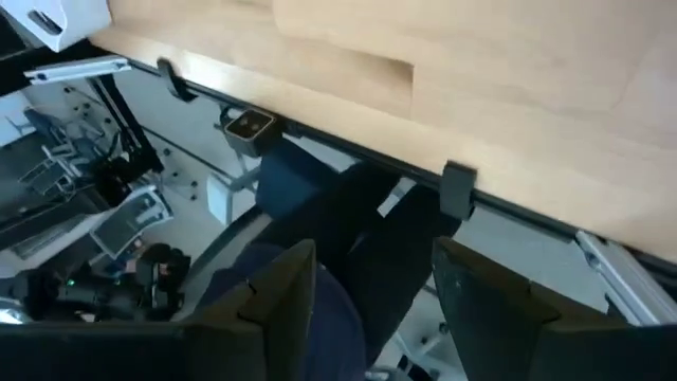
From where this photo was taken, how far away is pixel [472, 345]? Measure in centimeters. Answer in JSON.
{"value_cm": 8.1}

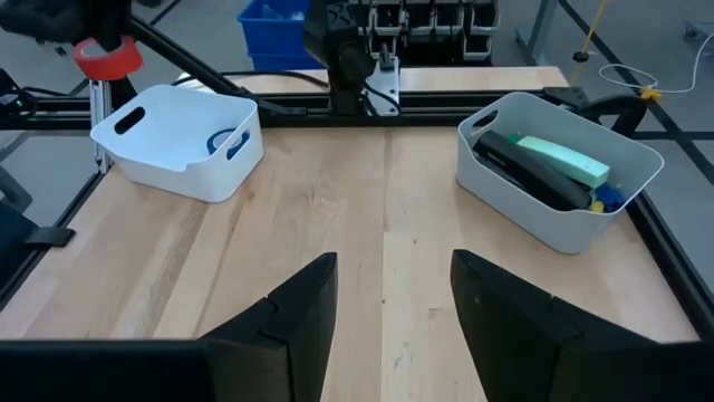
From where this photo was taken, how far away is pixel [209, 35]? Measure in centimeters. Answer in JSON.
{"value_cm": 281.6}

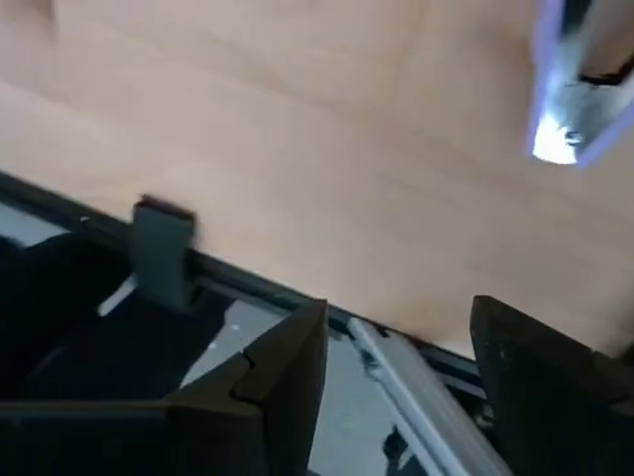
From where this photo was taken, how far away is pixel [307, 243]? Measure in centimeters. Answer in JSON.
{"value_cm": 18.4}

